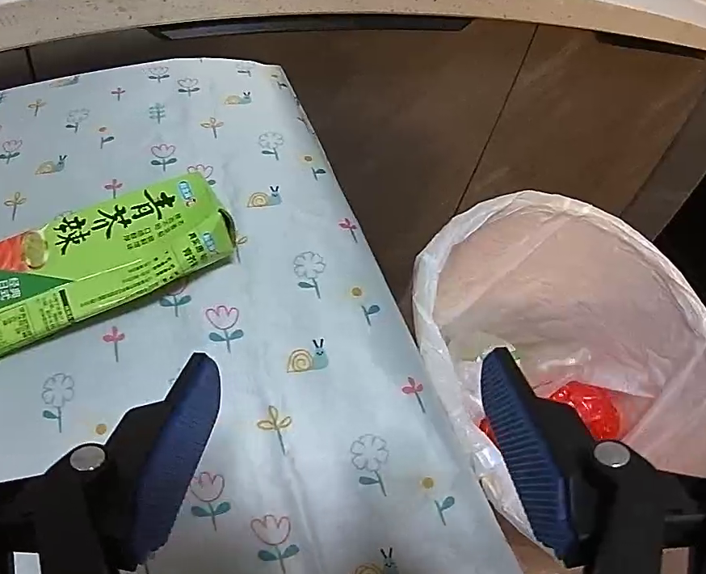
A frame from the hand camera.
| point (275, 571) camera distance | 17 centimetres |
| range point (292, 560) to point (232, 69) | 33 centimetres |
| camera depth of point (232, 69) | 34 centimetres |
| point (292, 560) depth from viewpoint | 17 centimetres |
